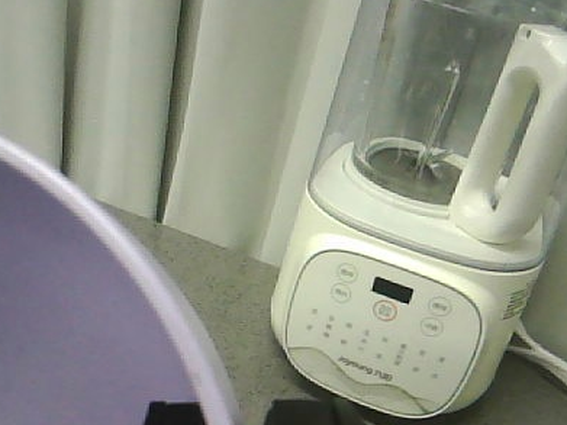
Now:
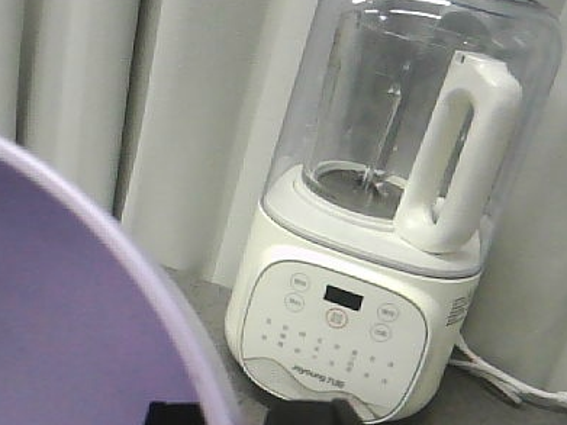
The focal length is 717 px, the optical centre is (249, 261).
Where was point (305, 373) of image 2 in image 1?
[351, 365]
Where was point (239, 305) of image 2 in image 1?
[284, 293]
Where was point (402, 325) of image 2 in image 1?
[454, 320]
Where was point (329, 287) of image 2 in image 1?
[378, 279]
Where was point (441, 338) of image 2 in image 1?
[497, 331]
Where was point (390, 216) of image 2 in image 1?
[446, 202]
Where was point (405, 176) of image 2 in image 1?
[464, 155]
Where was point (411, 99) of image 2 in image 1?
[471, 74]
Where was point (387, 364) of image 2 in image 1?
[438, 359]
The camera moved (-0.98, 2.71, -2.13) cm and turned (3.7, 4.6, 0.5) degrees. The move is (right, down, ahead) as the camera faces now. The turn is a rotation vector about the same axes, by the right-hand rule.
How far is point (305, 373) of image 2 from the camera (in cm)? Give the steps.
Match in image 1: (351, 365)
Lens distortion: small
Corrected for the turn = (351, 365) rotated by (-3.7, -4.6, -0.5) degrees = (295, 411)
Disparity in y = 411 - 373 = 38 px
Pixels from centre = 411 - 261 = 150 px
Depth = (focal length * move down - pixels from centre * move ahead) / disparity = (717 * 2.71 - 150 * (-2.13)) / 38 = (1943.07 - (-319.5)) / 38 = 2262.57 / 38 = 59.5 cm
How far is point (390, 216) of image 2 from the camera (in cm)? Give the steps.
Match in image 1: (446, 202)
Lens distortion: small
Corrected for the turn = (446, 202) rotated by (-3.7, -4.6, -0.5) degrees = (384, 248)
Disparity in y = 248 - 216 = 32 px
Pixels from centre = 248 - 261 = -13 px
Depth = (focal length * move down - pixels from centre * move ahead) / disparity = (717 * 2.71 - (-13) * (-2.13)) / 32 = (1943.07 - 27.69) / 32 = 1915.38 / 32 = 59.9 cm
